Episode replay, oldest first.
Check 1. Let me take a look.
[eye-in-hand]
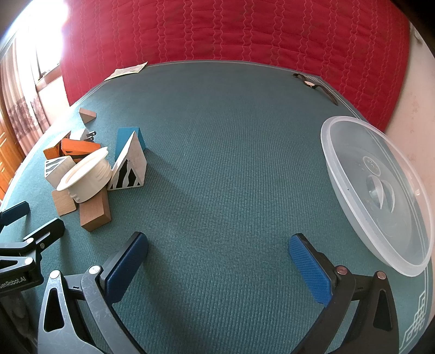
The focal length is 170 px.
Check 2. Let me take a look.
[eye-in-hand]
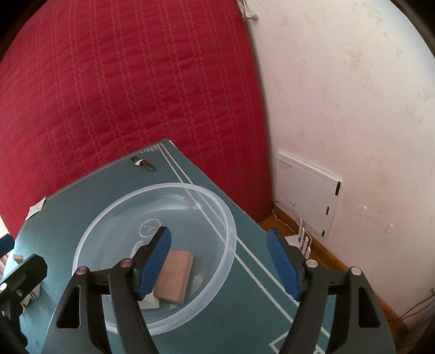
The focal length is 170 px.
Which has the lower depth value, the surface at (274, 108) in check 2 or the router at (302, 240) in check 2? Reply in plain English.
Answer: In the depth comparison of the surface at (274, 108) in check 2 and the router at (302, 240) in check 2, the closer one is the surface at (274, 108) in check 2.
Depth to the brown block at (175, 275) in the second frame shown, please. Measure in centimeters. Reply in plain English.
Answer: By my estimate, the brown block at (175, 275) in the second frame shown is 15.3 cm from the camera.
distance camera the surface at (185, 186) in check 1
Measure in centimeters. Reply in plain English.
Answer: Along the camera's viewing axis, the surface at (185, 186) in check 1 is 12.2 cm out.
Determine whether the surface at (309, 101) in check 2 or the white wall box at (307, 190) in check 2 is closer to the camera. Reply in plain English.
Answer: Depth-wise, of the surface at (309, 101) in check 2 and the white wall box at (307, 190) in check 2, the nearer is the surface at (309, 101) in check 2.
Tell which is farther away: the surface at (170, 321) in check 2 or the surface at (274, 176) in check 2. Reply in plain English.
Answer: Between the surface at (170, 321) in check 2 and the surface at (274, 176) in check 2, the object deeper in the scene is the surface at (274, 176) in check 2.
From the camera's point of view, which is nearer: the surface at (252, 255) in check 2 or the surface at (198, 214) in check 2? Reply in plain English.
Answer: Of the surface at (252, 255) in check 2 and the surface at (198, 214) in check 2, the shallower in depth is the surface at (252, 255) in check 2.
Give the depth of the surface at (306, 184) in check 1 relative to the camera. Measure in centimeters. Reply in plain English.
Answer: The surface at (306, 184) in check 1 appears at a camera distance of 12.3 cm.
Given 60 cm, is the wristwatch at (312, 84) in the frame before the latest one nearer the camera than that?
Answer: Yes
